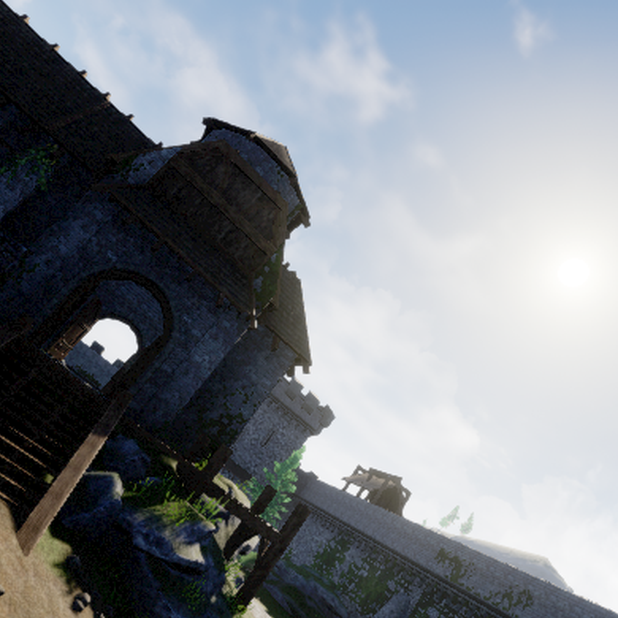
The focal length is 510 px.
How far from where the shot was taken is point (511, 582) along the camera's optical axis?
2772 cm

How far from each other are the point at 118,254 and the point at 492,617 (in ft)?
91.7

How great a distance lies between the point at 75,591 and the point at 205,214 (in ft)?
39.0

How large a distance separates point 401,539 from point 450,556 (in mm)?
5527

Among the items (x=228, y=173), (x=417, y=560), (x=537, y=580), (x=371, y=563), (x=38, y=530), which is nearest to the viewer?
(x=38, y=530)

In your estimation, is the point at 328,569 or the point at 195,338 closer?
the point at 195,338

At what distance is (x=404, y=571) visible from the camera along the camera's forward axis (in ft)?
115

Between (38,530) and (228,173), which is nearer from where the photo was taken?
(38,530)

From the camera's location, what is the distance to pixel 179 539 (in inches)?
435

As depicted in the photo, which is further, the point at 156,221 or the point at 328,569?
the point at 328,569

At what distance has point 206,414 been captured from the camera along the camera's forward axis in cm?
1933

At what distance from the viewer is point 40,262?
15.1 meters

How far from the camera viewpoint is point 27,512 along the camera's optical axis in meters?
8.66

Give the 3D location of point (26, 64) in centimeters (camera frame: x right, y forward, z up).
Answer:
(-1006, 1914, 862)

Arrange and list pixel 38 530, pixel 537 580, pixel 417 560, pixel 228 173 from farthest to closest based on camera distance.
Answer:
pixel 417 560 → pixel 537 580 → pixel 228 173 → pixel 38 530

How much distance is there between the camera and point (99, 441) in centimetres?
1122

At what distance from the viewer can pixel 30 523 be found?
836 cm

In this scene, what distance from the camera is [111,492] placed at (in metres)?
10.5

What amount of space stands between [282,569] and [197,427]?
76.1ft

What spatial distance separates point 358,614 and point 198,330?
1179 inches

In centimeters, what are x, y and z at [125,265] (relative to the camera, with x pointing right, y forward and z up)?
(-559, 1584, 127)

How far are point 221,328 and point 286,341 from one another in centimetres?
402

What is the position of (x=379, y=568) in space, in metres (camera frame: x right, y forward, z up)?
(5.47, 37.62, -20.15)
